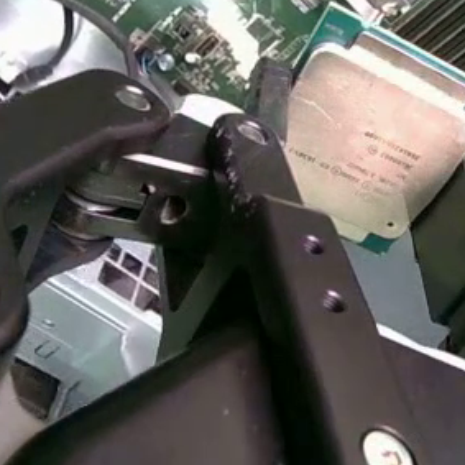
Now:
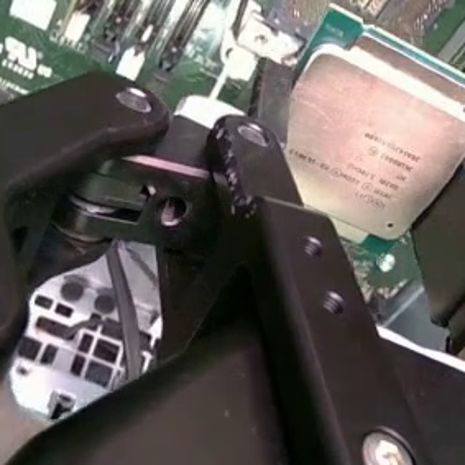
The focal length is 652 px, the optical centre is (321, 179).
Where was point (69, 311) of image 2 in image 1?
hidden
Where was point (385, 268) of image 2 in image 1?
hidden
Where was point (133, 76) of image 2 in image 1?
out of view
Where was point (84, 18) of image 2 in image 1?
out of view
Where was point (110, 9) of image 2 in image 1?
out of view
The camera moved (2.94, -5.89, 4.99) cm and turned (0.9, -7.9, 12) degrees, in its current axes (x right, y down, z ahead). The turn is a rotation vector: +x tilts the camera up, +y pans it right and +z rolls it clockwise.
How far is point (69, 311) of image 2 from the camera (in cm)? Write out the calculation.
In image 1: hidden, so can't triangulate
Estimated depth ≈ 30.8 cm
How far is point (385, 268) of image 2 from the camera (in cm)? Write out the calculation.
In image 1: hidden, so can't triangulate
Estimated depth ≈ 28.8 cm
